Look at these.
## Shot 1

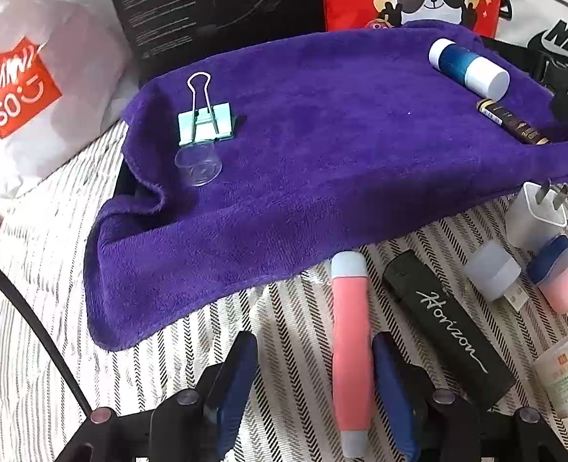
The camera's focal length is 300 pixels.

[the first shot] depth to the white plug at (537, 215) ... 11.0 cm.
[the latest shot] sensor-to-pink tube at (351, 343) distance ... 10.8 cm.
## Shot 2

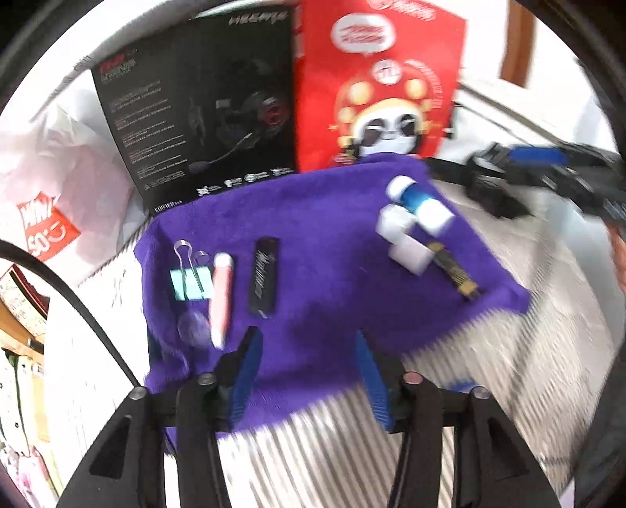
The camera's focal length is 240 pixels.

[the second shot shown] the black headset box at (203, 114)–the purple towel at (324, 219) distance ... 17.9 cm.
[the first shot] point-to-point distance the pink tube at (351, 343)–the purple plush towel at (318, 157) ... 11.6 cm.
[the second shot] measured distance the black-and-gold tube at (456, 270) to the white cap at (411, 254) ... 5.7 cm.
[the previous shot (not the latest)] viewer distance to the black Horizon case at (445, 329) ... 10.5 cm.
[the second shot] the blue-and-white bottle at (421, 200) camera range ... 23.5 cm.
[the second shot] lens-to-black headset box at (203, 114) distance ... 19.4 cm.
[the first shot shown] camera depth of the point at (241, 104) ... 23.7 cm.
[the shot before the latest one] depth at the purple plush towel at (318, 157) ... 18.3 cm.
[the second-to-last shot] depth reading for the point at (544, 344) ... 9.7 cm.
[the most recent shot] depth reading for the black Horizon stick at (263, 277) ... 20.7 cm.
